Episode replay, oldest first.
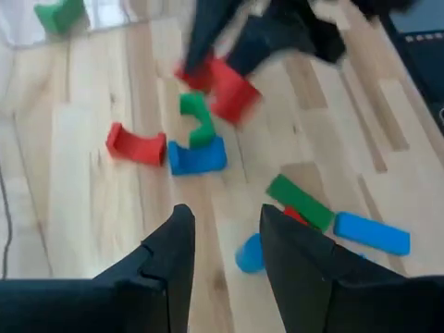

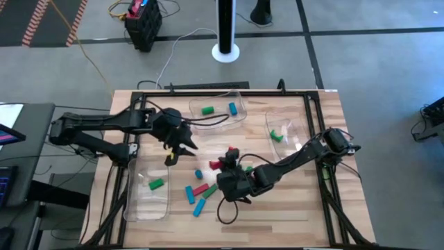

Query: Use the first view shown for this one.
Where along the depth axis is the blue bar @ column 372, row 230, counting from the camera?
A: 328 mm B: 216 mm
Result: A
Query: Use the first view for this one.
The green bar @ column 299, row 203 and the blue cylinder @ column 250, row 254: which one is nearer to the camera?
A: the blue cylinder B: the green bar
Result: A
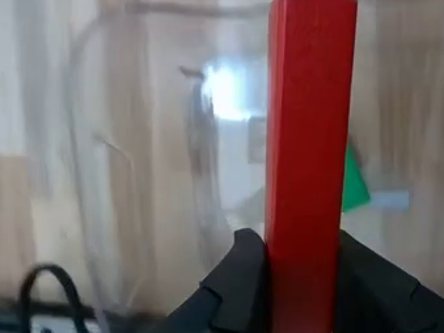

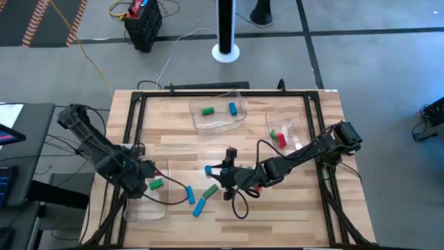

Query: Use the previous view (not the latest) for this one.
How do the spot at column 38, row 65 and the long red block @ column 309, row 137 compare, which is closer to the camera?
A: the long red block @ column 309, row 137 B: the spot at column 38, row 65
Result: A
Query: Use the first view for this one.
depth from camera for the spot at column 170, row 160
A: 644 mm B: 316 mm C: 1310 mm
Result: B
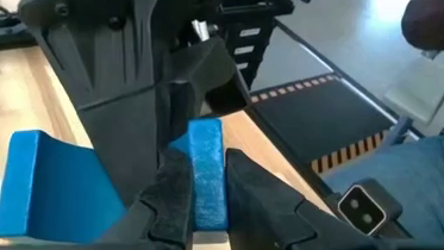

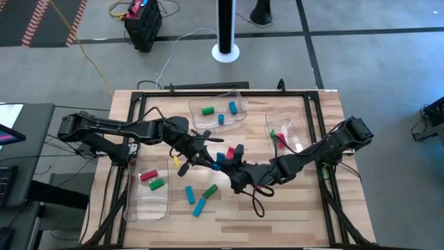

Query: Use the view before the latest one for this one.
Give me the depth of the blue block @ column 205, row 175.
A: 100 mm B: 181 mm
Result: A
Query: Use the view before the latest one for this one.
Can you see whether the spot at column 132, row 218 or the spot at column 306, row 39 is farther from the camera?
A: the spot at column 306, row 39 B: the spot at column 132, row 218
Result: A
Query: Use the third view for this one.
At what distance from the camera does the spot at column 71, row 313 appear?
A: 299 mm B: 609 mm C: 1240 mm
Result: A
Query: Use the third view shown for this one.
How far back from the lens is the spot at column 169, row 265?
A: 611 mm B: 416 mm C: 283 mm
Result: C
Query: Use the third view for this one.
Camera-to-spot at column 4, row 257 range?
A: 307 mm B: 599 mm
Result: A
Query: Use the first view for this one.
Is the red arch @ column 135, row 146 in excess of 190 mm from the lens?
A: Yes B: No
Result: A
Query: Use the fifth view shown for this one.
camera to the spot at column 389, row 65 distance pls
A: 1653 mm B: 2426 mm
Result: B
